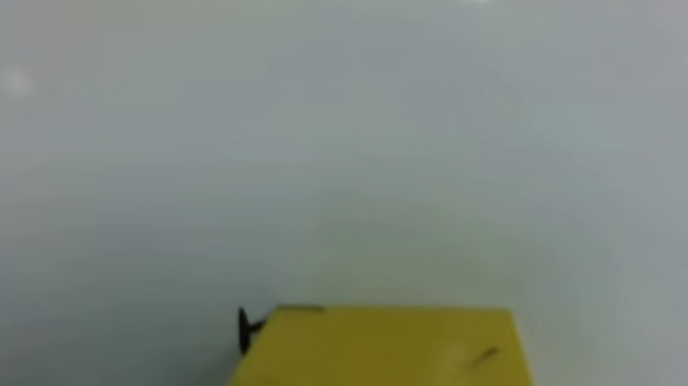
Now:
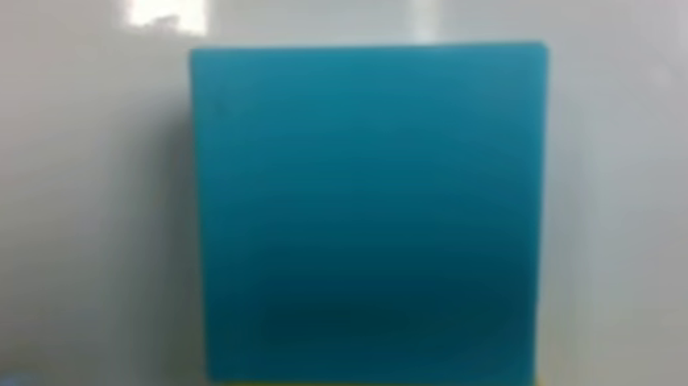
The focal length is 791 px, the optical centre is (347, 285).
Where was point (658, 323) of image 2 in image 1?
out of view
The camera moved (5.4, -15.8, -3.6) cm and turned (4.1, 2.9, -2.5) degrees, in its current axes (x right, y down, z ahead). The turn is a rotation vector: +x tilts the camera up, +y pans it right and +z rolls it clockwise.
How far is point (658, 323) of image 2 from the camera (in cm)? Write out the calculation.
Same point in image 1: out of view, so can't triangulate
Estimated depth ≈ 13.9 cm
